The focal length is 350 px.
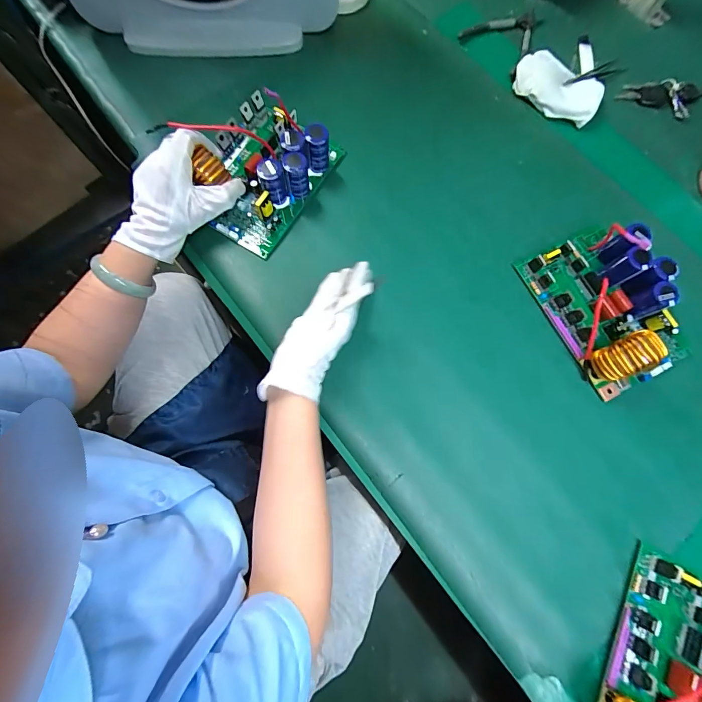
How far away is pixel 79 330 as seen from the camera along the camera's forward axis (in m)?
0.407

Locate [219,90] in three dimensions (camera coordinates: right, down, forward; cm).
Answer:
(-19.5, -38.6, 51.8)

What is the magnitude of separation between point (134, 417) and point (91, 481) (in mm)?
219

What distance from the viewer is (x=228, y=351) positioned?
0.550 metres

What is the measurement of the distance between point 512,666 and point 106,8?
2.960 ft

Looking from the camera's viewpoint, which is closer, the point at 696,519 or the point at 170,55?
the point at 696,519

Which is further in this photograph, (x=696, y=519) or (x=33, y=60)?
(x=33, y=60)

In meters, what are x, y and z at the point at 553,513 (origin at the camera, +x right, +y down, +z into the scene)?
(0.222, 0.178, 0.385)

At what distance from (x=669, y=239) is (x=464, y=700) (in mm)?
1123

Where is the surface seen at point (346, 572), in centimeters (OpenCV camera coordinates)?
(-0.5, 27.8, 44.0)

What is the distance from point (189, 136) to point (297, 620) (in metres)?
0.475

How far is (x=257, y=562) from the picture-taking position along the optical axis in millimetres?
326

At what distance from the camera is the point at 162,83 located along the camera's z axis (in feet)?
1.680

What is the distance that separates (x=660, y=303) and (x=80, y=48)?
2.703 ft

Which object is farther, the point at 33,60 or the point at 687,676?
the point at 33,60

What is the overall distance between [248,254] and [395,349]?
220 mm

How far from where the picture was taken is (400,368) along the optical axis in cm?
43.0

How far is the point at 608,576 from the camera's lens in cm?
36.6

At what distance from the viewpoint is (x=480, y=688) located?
0.902 m

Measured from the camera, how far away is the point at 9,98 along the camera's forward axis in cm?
57.7

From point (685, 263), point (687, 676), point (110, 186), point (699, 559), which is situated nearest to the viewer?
point (687, 676)

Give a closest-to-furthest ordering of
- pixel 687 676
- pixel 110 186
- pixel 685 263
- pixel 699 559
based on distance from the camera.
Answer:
pixel 687 676
pixel 699 559
pixel 685 263
pixel 110 186

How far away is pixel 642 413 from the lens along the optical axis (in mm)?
411
